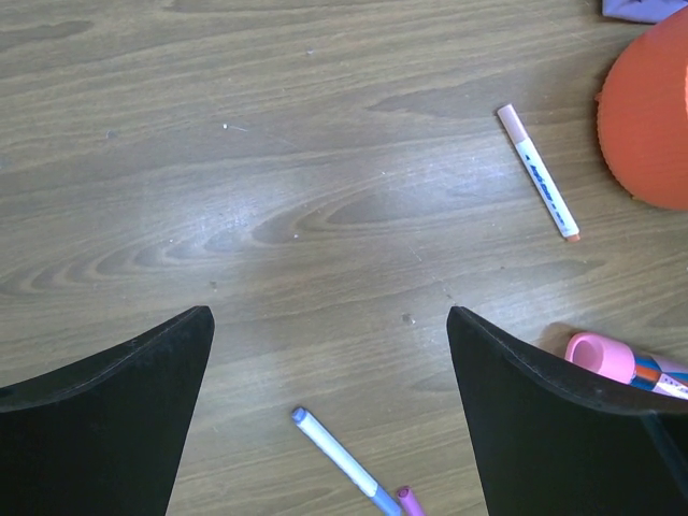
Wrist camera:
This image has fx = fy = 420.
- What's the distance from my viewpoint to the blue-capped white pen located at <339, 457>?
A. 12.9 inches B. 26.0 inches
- A.
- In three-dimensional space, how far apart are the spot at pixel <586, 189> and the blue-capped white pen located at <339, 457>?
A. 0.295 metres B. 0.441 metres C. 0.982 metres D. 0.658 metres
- A.
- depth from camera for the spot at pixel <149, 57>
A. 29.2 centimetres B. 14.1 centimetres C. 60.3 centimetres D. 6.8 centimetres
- A.
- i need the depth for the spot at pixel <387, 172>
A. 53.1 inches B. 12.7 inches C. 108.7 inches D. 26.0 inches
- B.
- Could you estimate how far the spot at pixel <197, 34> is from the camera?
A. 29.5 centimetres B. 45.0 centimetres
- A.
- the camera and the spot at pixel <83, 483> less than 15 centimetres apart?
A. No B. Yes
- B.
